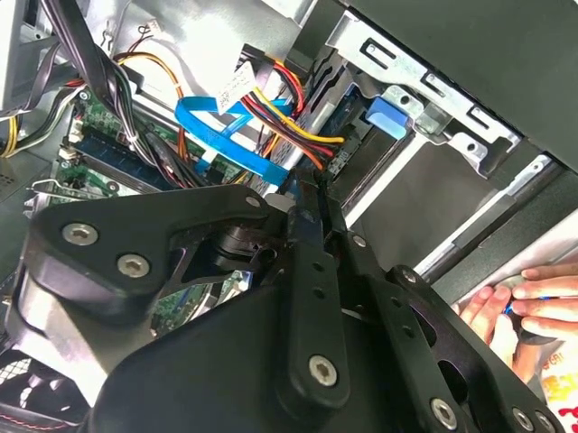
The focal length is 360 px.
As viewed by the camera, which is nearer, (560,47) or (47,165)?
(560,47)

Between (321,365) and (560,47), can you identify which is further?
(560,47)

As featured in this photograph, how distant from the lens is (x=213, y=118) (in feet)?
1.013

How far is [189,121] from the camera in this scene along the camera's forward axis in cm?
16.9

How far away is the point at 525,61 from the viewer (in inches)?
4.52

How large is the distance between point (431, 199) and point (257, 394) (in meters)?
0.185

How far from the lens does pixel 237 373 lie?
2.47 inches

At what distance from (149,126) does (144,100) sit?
2.58 inches

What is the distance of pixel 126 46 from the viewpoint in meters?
0.265

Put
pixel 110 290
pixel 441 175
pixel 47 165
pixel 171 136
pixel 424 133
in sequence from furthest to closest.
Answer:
pixel 47 165 > pixel 171 136 > pixel 441 175 > pixel 424 133 > pixel 110 290

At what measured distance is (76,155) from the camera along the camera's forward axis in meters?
0.300

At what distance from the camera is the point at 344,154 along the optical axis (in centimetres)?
14.7

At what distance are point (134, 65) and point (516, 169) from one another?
0.883 feet

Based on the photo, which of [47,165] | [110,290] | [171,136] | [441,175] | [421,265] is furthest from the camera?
[47,165]

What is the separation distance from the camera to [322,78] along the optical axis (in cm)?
20.4

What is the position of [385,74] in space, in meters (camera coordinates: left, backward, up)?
(-0.034, -0.123, 0.049)

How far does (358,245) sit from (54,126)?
0.952 feet

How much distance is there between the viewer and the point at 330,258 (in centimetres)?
9.6

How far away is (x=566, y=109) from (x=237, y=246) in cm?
12.2

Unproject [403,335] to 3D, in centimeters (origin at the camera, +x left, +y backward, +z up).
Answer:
(-2.6, -8.1, -2.7)

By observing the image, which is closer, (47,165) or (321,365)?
(321,365)

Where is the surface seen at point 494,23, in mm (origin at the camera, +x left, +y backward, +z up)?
(-64, -109, 59)

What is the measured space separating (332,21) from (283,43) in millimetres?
172
